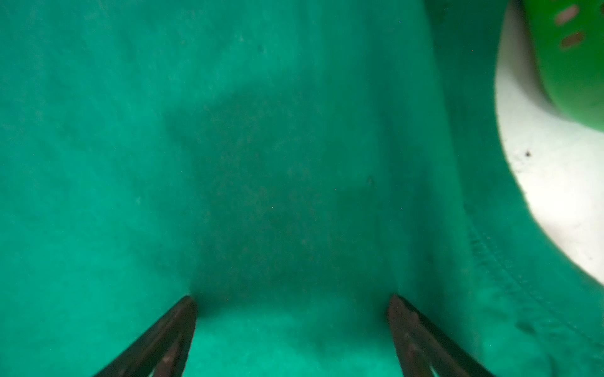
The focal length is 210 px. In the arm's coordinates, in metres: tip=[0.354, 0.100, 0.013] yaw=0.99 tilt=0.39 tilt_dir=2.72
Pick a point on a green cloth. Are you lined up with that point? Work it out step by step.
Green cloth: at (254, 156)
Spot straight below the gripper: (287, 305)
Gap right in the picture ≈ -0.013 m
Gap up in the picture ≈ 0.063 m
Picture right, in the arm's axes = (cos(yaw), sin(yaw)) = (cos(0.99), sin(0.99)) = (0.549, 0.836)
Picture up, in the arm's axes = (-sin(yaw), cos(yaw)) = (-0.836, 0.549)
Move = gap right × picture right + gap up × picture up = -0.013 × (0.549, 0.836) + 0.063 × (-0.836, 0.549) = (-0.060, 0.024) m
Goal = tip + move = (0.354, 0.100) + (-0.060, 0.024) = (0.294, 0.124) m
Distance to move = √((-0.060)² + 0.024²) = 0.065 m
Lined up (within 0.02 m)? 0.065 ≥ 0.02, so no
